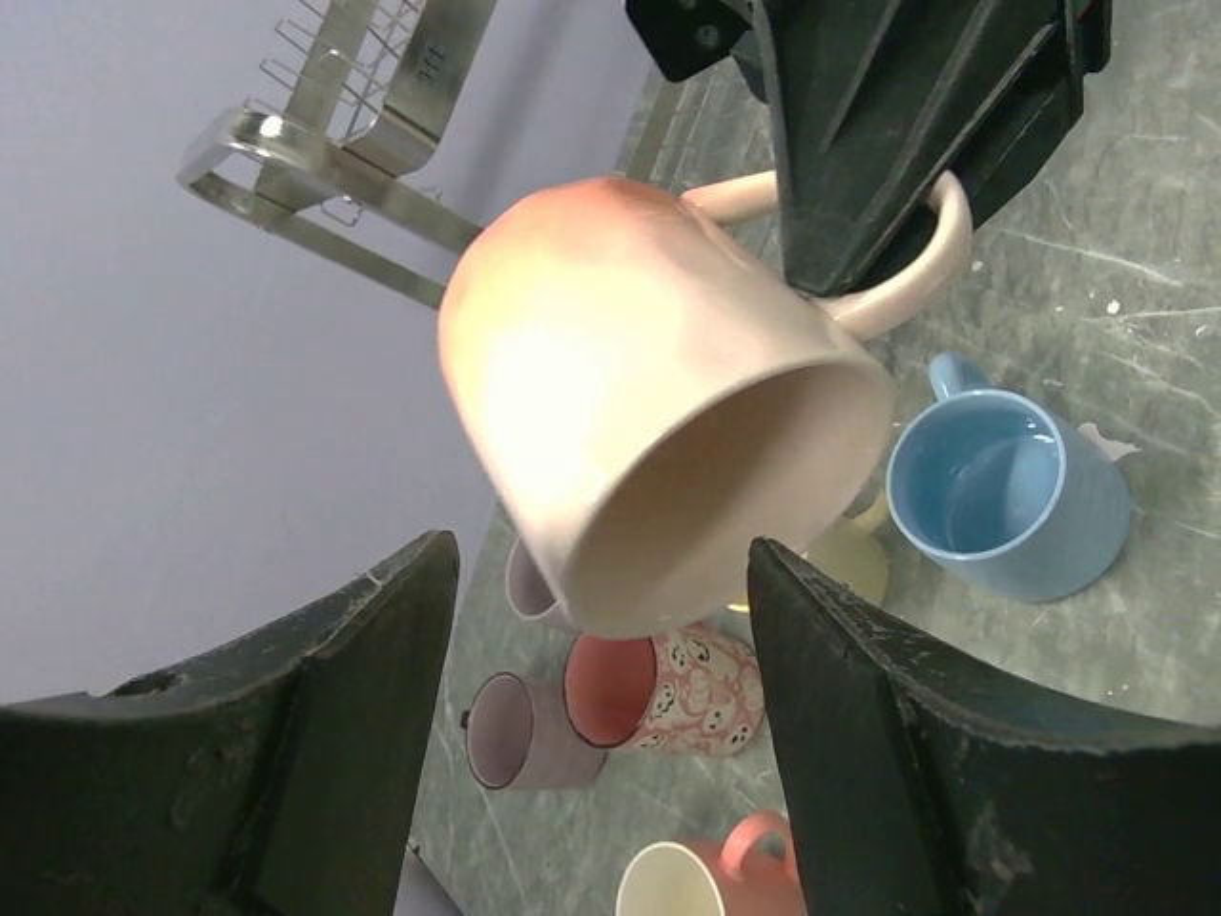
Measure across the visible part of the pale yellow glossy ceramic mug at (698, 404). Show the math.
Real span ≈ 9.8 cm
Edges: (458, 412), (893, 398)
Span in pixels = √((893 - 458)² + (412 - 398)²) = 435 px
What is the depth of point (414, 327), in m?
0.763
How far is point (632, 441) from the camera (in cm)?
13.9
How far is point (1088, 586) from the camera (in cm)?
39.8
